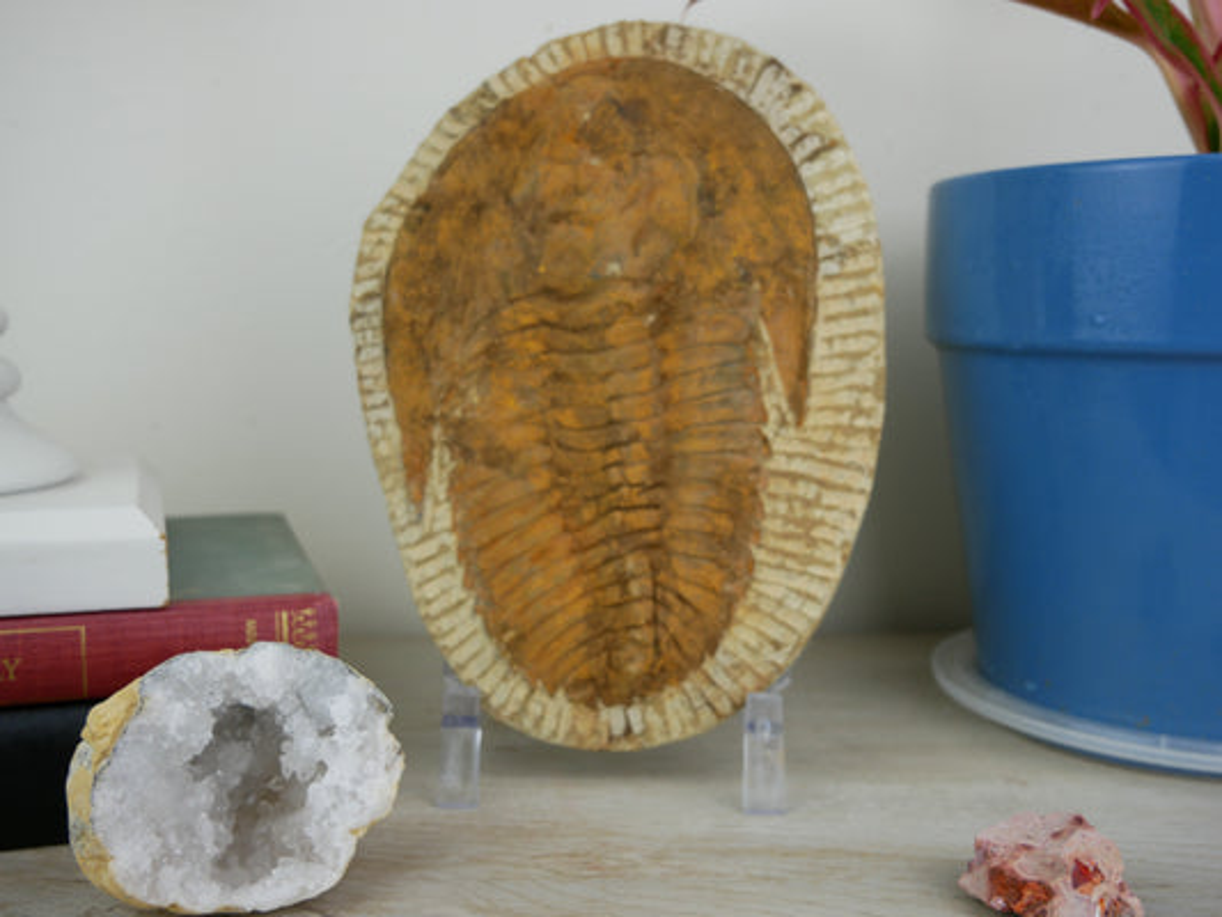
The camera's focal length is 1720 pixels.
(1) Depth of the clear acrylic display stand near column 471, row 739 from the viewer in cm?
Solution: It's roughly 48.3 centimetres from the lens.
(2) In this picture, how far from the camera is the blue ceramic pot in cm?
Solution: It's about 49.2 centimetres away.
